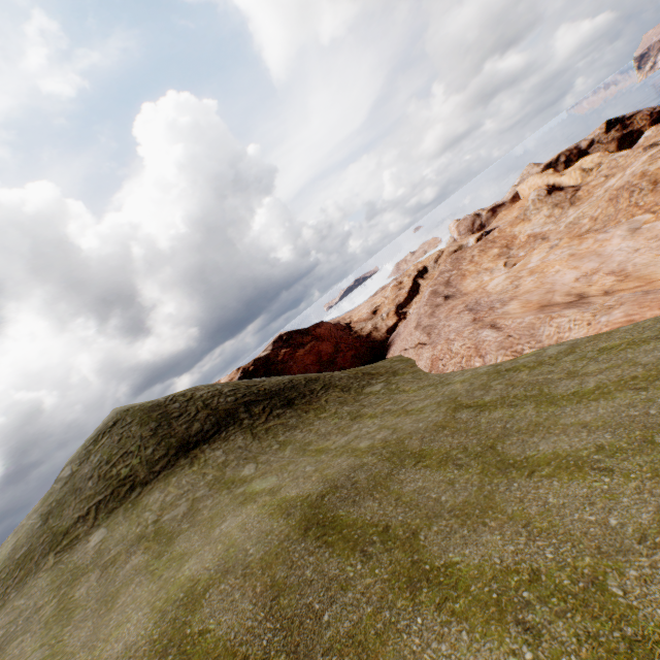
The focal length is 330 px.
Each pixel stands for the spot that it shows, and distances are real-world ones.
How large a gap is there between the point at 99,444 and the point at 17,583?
7273 millimetres

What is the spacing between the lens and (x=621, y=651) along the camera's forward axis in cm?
307

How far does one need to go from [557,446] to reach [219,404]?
61.6ft

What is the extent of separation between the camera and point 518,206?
57.2m

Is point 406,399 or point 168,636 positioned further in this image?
point 406,399

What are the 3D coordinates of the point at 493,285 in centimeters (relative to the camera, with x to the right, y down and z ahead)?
(1207, -331, 2438)

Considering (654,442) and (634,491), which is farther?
(654,442)

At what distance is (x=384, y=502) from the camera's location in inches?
302

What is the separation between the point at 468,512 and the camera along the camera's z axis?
618 centimetres

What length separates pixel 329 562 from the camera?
614cm

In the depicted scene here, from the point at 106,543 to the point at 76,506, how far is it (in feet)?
15.5

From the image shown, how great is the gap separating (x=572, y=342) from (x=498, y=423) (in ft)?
20.0

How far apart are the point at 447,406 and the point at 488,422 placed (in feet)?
7.81

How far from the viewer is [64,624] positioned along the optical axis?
9.73 m

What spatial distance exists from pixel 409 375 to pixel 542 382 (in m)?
10.5

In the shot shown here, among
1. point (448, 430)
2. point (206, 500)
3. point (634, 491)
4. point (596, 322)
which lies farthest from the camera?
point (206, 500)

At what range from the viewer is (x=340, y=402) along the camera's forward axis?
19.8 m

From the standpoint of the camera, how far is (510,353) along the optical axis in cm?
1474

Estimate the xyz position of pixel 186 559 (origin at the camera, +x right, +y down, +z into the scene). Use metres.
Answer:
(-4.05, 6.46, 9.29)

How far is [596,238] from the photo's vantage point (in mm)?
20172

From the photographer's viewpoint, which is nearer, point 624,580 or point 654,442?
point 624,580

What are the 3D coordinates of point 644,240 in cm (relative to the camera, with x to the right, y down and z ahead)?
(1592, -452, 1673)

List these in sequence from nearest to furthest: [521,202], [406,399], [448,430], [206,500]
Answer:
[448,430], [206,500], [406,399], [521,202]
